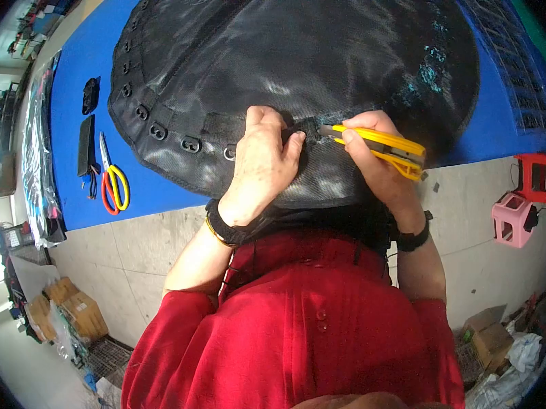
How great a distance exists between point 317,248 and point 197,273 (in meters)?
0.212

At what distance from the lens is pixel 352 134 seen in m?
0.227

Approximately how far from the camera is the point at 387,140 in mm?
198

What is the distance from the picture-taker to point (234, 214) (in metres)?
0.252

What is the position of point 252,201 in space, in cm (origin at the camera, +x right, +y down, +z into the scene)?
(-2.4, -0.3, 24.7)

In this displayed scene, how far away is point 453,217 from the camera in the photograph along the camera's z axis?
2.835 feet

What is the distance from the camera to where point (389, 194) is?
0.756 feet

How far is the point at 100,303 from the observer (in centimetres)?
163.0

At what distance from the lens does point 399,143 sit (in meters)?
0.186

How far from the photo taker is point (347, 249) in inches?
14.28

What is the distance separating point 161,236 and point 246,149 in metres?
1.275

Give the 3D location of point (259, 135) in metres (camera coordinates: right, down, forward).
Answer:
(-0.015, -0.081, 0.238)

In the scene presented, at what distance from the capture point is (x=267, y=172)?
0.241m

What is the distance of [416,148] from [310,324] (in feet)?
0.670

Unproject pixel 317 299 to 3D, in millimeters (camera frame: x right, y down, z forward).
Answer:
(46, 98, 197)

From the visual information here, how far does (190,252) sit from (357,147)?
0.264 meters
